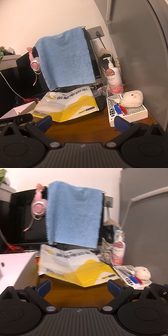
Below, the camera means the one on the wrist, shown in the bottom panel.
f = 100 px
The surface at 119,268 is at a depth of 44.1cm.
Relative to the camera, the brown desk at 79,294 sits at a depth of 29.9cm.
Depth-wise, of the surface at 13,312 and the shopping bag at 74,267, the nearer is the surface at 13,312.
In this image, the depth of the surface at 133,282 is roughly 32.7cm.
A string stretched from the shopping bag at 74,267 to the white box at 2,271 would measure 35.1cm.
The white box at 2,271 has a depth from the camera of 32.0cm.
